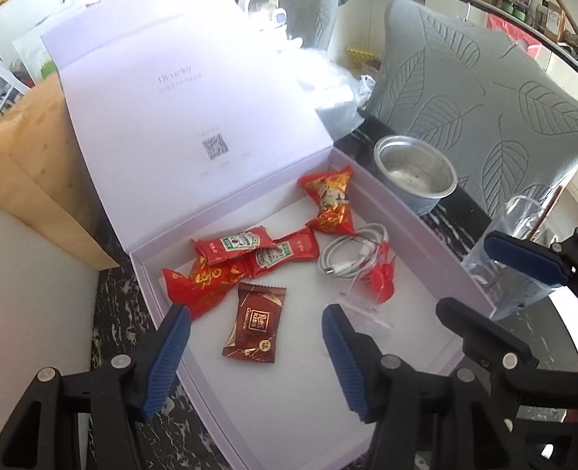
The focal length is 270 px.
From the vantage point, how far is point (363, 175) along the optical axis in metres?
0.250

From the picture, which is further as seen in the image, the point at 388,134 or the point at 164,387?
the point at 388,134

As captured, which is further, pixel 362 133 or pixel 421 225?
pixel 362 133

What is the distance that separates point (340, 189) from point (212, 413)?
21.5cm

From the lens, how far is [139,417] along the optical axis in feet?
0.183

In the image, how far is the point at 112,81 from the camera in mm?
191

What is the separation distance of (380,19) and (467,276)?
2.340m

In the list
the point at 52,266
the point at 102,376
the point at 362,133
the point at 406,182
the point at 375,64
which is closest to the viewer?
the point at 102,376

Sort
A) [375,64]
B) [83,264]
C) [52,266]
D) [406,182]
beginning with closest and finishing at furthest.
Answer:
[52,266] < [83,264] < [406,182] < [375,64]

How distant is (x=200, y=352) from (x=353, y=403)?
6.73 inches

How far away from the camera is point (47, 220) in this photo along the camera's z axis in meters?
0.170

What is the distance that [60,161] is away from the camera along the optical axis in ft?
0.617

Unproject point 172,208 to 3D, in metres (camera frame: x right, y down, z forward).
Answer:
(-0.097, -0.022, 0.211)

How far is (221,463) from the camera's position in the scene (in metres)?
0.157

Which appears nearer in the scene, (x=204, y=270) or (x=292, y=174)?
(x=204, y=270)

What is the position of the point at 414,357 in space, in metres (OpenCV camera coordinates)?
(0.114, 0.107, 0.205)

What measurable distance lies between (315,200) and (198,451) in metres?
0.260

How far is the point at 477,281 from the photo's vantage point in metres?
0.184

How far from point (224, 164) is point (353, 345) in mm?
189

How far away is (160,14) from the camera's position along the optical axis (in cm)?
20.0

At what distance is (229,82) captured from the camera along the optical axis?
9.05 inches

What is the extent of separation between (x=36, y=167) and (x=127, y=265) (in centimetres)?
14.6

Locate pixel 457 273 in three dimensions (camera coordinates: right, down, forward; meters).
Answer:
(0.145, 0.032, 0.198)
